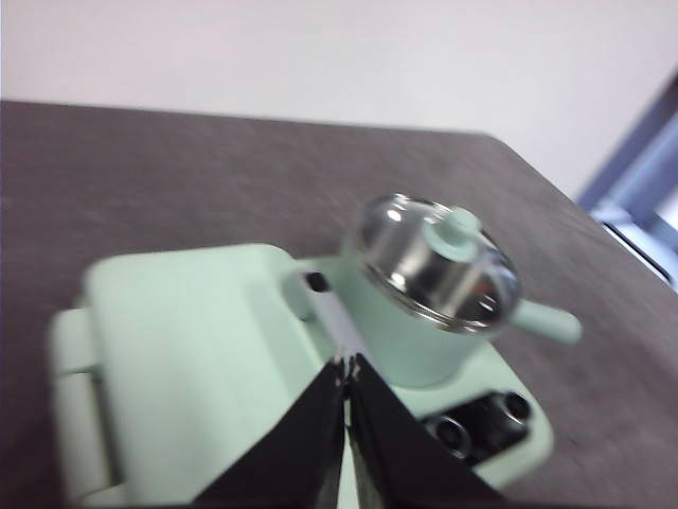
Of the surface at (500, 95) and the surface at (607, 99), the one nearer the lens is the surface at (500, 95).
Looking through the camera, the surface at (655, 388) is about 63.3 cm away.
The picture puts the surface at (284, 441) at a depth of 8.1 cm.
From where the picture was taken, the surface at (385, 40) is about 81.5 cm away.
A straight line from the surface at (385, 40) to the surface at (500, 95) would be 37.4 cm long.
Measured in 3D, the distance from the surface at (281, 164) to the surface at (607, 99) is 103.1 cm.
